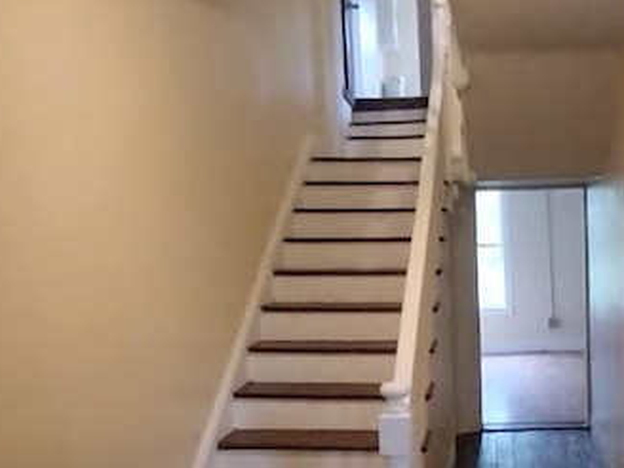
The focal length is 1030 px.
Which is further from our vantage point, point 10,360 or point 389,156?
point 389,156

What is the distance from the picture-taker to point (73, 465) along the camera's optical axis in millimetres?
2501

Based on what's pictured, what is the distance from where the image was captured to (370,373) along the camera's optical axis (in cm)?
436

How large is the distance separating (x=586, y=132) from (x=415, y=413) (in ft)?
8.38

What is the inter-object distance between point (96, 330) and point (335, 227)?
9.13 ft

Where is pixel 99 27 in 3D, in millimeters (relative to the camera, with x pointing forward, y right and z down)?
(2811, -580, -563)

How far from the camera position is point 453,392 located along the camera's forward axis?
22.4 ft

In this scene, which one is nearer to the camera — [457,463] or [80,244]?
[80,244]

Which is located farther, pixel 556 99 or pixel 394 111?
pixel 394 111

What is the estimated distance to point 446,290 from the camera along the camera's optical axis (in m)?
6.65

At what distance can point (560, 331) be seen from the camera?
39.0 feet

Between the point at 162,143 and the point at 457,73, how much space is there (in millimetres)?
1749

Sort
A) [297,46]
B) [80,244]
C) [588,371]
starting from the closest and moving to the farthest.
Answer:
[80,244] < [297,46] < [588,371]

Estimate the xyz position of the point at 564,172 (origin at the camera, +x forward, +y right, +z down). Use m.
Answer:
(6.01, 1.41, -0.34)

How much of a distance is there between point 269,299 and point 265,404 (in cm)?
74

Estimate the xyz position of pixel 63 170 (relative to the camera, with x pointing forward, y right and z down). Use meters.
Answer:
(2.50, -0.61, -0.16)

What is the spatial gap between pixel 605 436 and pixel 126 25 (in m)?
4.13

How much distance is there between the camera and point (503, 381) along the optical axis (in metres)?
9.89

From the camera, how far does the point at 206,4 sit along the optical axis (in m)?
4.01

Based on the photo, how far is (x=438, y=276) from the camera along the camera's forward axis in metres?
4.98

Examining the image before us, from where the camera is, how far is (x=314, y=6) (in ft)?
20.8

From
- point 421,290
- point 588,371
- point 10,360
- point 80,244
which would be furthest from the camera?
point 588,371

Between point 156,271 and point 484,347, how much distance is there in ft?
29.9
